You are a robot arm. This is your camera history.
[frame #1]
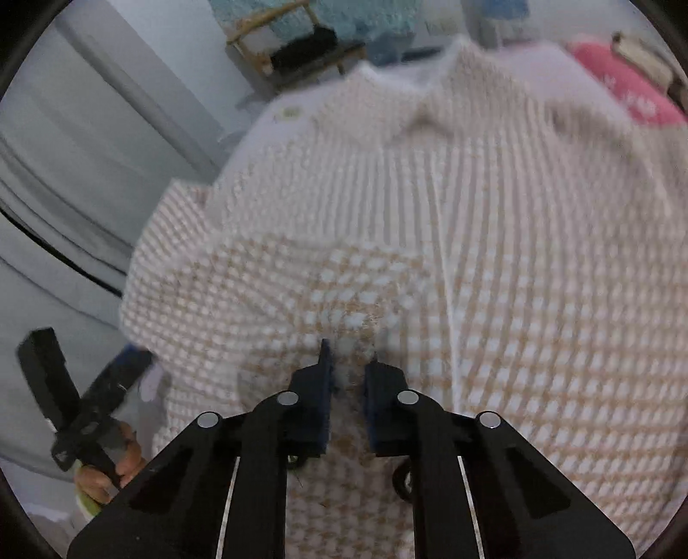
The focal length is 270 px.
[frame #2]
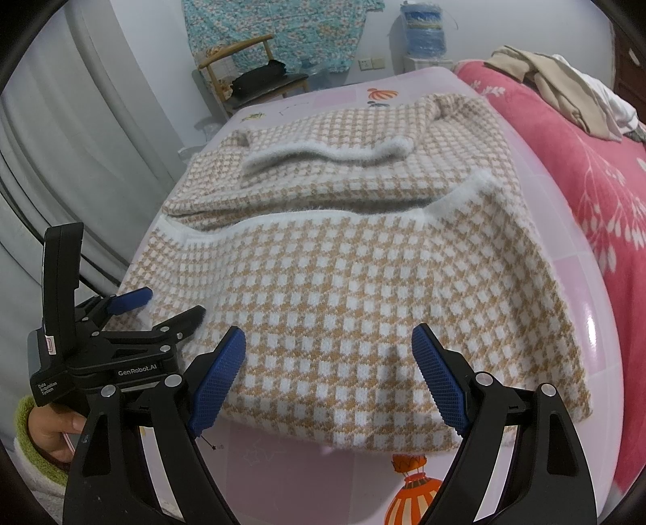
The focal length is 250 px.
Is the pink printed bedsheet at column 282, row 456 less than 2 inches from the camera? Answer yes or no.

No.

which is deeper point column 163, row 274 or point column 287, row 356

Point column 163, row 274.

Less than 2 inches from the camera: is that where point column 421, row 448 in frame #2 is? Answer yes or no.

No.

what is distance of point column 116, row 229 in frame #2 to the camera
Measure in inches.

About 40.8 inches.

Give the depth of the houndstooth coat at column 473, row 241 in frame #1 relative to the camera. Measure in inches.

About 5.3 inches.

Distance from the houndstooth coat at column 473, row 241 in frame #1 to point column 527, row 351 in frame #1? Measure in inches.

About 2.6 inches.

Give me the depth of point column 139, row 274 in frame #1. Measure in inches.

About 6.4 inches.

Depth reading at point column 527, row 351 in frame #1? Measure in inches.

About 4.0 inches.

